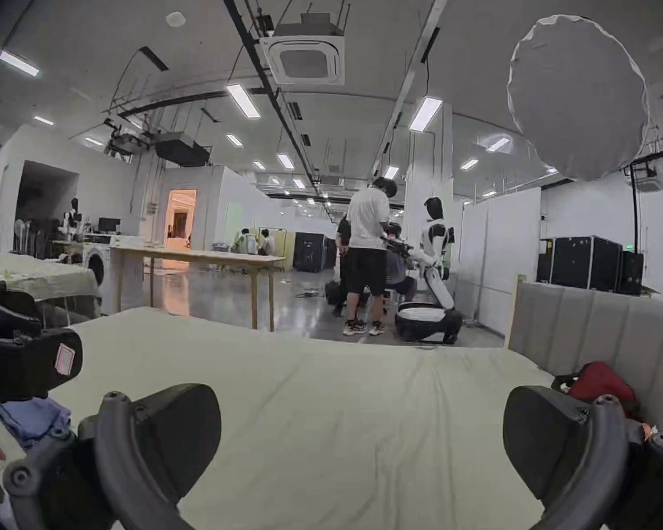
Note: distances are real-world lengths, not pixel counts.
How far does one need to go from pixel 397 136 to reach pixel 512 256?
5.519 metres

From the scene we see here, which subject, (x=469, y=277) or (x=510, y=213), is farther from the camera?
(x=469, y=277)

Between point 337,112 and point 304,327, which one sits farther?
point 337,112

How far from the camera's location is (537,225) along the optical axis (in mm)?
2018

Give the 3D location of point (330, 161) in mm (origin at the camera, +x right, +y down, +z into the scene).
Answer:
(-103, -3703, 8559)

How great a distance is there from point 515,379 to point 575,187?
7.992 metres

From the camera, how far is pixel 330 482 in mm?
332

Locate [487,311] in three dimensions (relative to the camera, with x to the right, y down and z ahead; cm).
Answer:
(201.8, 61.9, 282.8)

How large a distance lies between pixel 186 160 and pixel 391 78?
5.876 metres

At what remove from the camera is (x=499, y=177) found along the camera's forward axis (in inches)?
288.53

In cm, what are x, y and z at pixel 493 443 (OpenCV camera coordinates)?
(34.7, 40.5, 38.8)

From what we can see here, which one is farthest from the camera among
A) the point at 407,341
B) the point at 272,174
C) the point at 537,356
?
the point at 272,174

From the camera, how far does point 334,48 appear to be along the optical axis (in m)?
2.302

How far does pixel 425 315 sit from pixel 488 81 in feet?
17.300

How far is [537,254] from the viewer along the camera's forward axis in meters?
2.040

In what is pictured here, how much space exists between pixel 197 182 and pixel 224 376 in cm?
760.6

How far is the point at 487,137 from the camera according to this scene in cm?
594.0

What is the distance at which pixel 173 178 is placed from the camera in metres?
6.762

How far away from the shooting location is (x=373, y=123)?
6.652m

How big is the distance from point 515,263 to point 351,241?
1913mm

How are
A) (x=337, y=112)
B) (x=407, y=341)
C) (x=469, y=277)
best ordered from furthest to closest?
(x=337, y=112) → (x=469, y=277) → (x=407, y=341)

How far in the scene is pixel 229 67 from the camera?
12.450 feet

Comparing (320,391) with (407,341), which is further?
(407,341)
